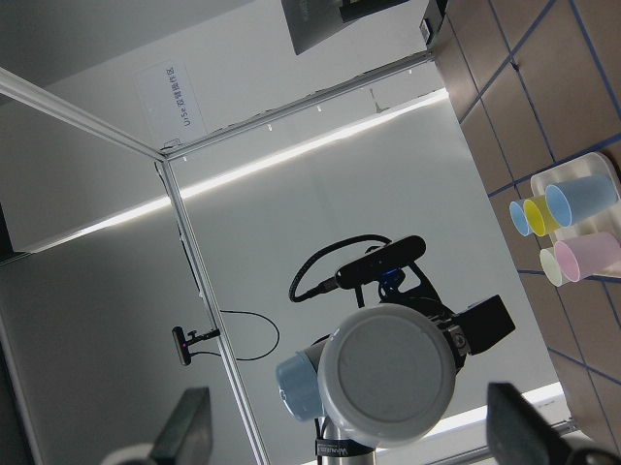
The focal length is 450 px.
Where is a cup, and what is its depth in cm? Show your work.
Position in the image: (576, 199)
Edge pixels: (577, 179), (586, 217)
Size in the image = √((586 - 577)² + (217 - 179)²) = 39 px
Actual size ≈ 6.5 cm
Distance from the camera = focal length · actual size / size in the image = 450 · 6.5 / 39 = 75.0 cm
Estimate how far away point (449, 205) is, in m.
2.394
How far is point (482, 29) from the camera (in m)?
0.986
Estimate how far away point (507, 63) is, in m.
0.931
